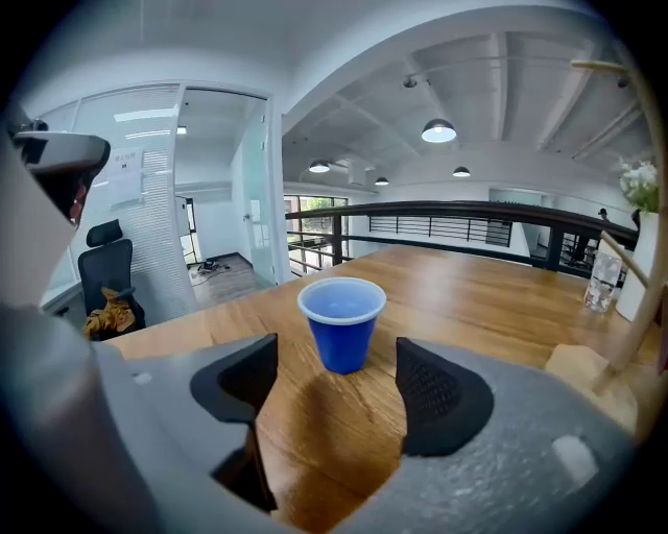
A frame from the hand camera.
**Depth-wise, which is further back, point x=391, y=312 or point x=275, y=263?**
Point x=275, y=263, it's more distant.

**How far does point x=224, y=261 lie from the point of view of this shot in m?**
Point x=224, y=261 sits about 3.59 m away.

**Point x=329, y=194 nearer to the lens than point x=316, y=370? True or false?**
false

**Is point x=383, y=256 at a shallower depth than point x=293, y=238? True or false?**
true

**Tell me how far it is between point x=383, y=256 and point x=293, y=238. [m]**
Close to 5.61 m.

